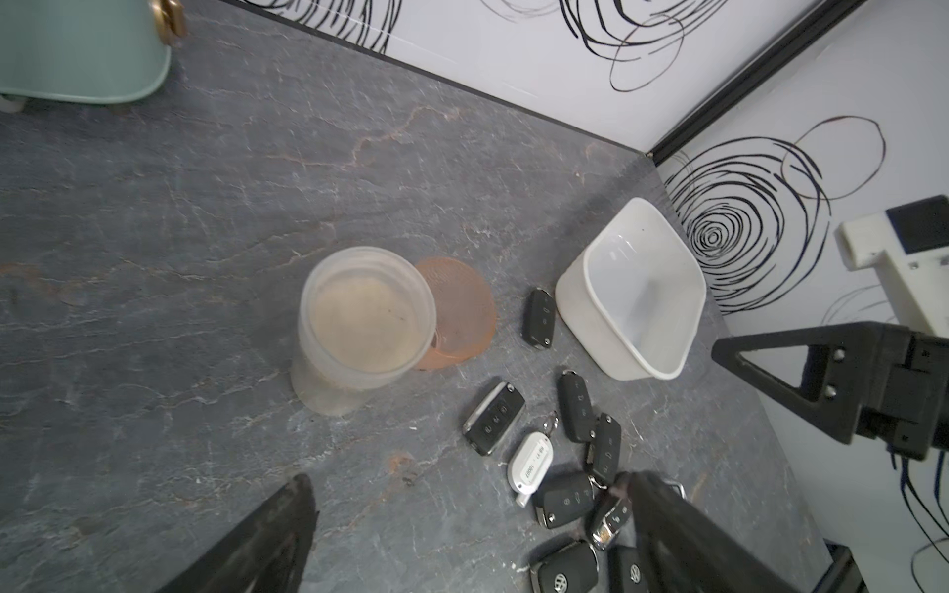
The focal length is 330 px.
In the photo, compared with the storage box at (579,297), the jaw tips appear lower.
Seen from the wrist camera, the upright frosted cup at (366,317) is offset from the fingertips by 2 inches left.
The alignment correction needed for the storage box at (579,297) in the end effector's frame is 5 inches right and 3 inches down.
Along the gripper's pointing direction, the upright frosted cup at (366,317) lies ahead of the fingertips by 3 inches.
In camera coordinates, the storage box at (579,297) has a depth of 14 inches.
